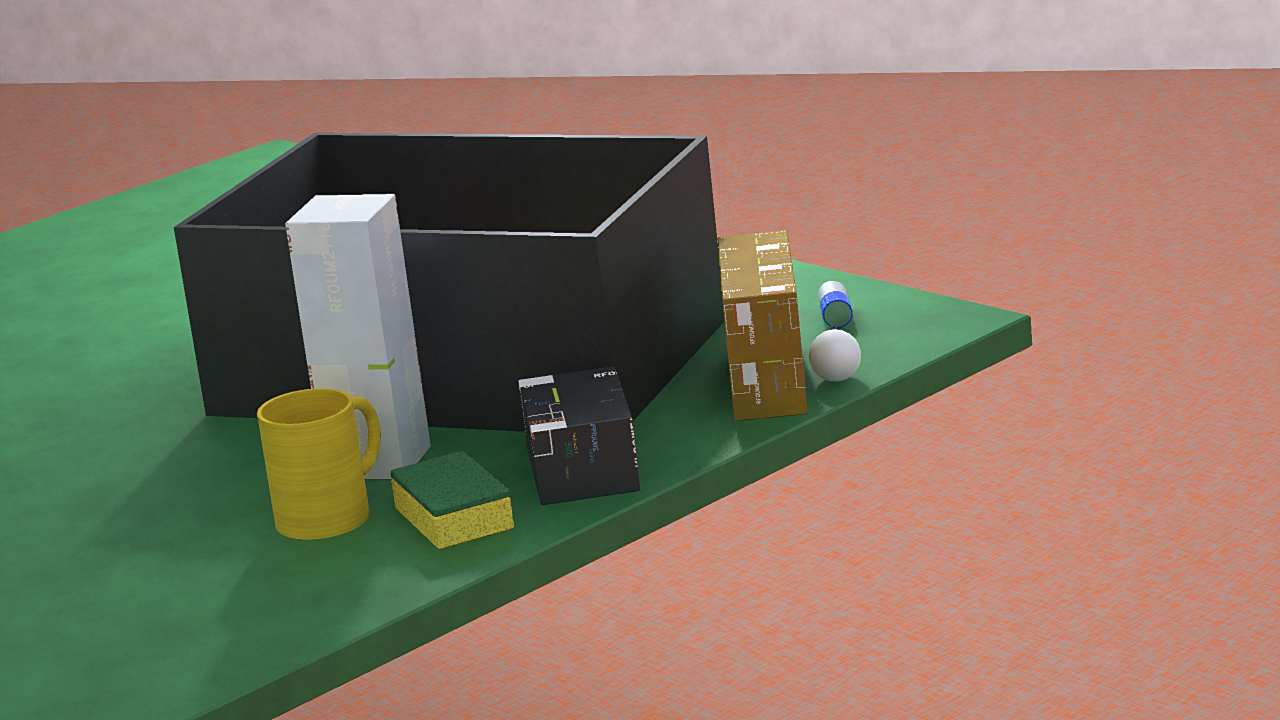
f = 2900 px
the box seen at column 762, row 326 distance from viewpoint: 2.31 m
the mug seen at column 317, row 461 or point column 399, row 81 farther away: Point column 399, row 81
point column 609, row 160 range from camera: 2.53 m
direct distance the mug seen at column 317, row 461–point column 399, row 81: 4.07 m
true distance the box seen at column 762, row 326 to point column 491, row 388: 0.23 m
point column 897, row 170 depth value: 5.25 m
